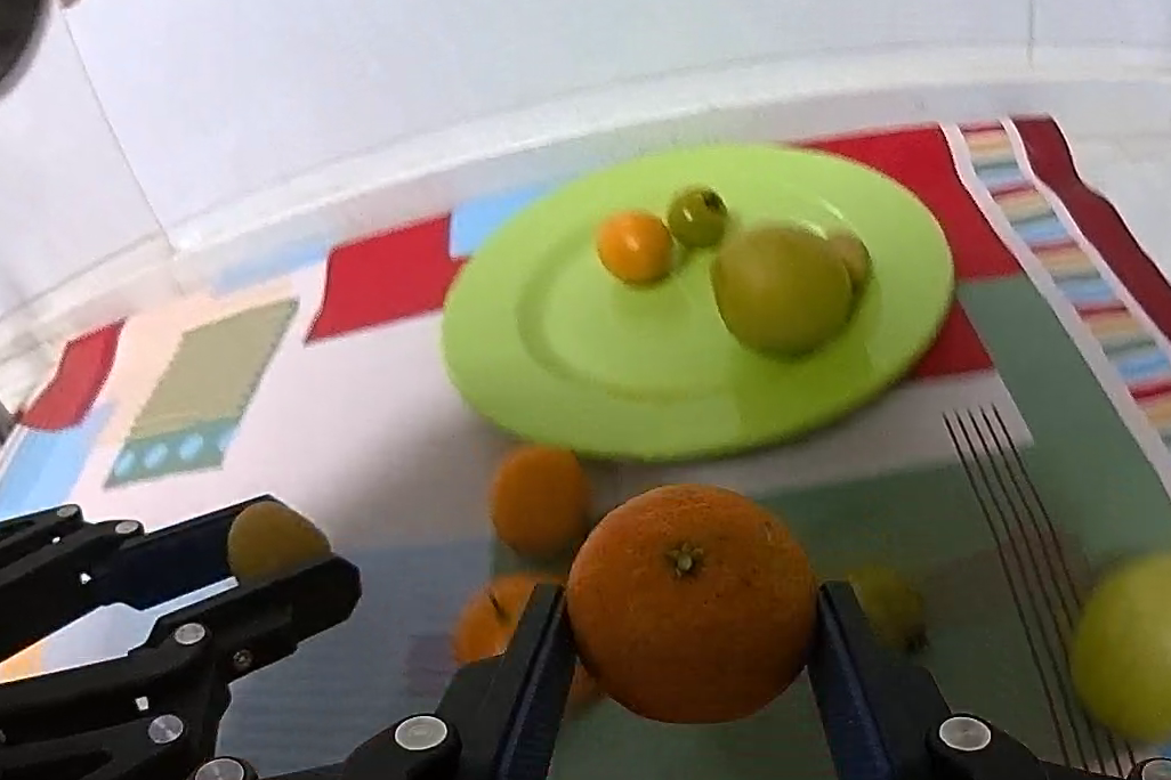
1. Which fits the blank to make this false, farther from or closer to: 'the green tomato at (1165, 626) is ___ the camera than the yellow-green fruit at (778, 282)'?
Farther from.
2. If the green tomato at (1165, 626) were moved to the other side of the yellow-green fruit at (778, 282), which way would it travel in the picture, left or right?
Left.
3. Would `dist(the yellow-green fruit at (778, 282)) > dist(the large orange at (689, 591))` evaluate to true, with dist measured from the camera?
Yes.
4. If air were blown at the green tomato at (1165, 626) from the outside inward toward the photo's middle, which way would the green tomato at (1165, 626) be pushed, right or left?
Left.
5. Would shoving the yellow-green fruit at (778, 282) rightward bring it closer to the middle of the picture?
No.
